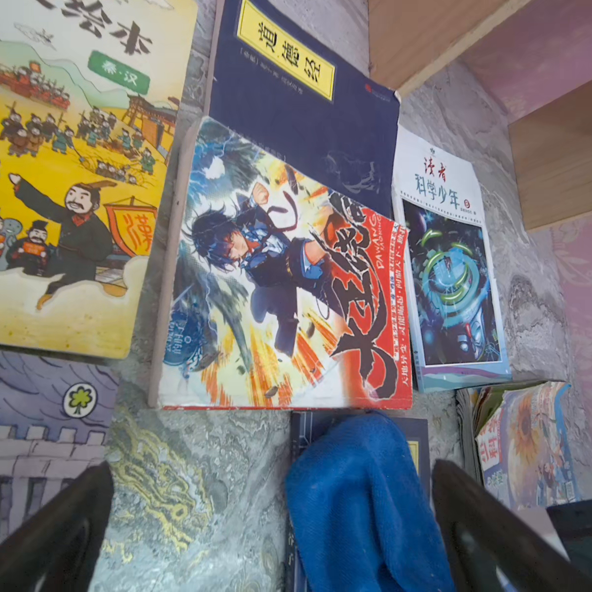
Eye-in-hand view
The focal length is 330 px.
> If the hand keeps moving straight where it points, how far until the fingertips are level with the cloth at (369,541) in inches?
About 1.8 inches.
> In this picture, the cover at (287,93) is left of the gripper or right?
Right.
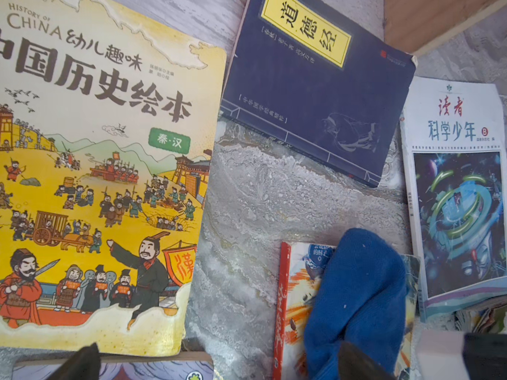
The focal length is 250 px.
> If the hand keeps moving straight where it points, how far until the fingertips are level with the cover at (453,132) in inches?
About 10.1 inches.
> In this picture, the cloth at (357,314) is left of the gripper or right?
Right.
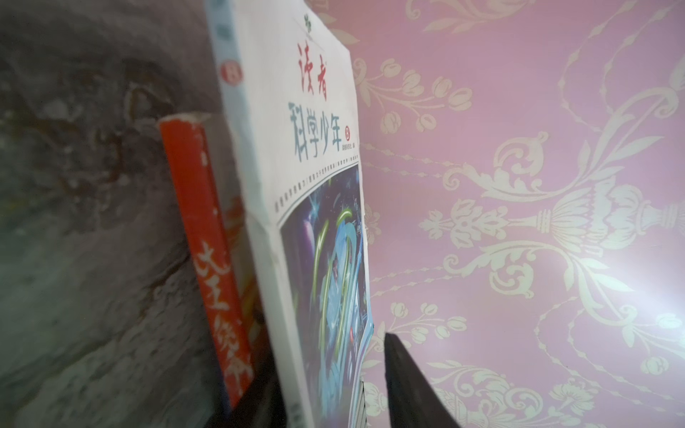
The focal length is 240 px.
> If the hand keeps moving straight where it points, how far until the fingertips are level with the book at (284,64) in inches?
About 1.0 inches.
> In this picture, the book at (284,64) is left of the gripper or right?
Left.
